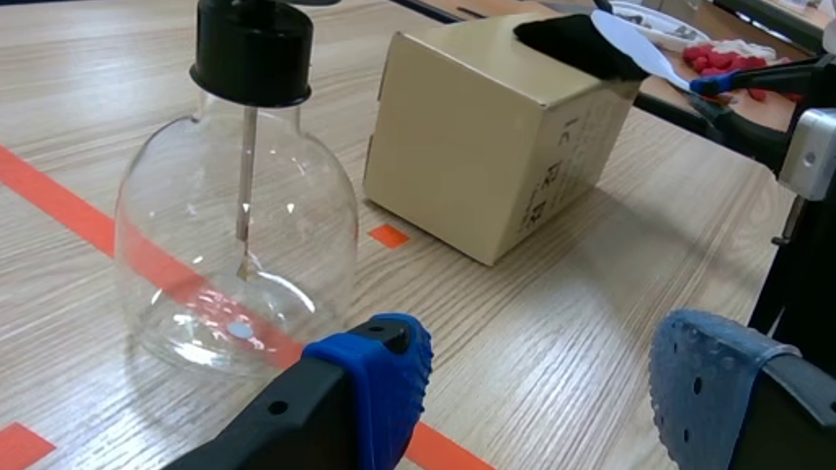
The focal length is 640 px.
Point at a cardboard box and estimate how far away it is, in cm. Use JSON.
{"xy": [493, 131], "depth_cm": 33.9}
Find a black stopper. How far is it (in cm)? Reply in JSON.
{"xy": [253, 41], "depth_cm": 20.5}
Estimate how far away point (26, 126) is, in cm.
37.4
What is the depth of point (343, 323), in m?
0.315
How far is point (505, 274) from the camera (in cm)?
38.2
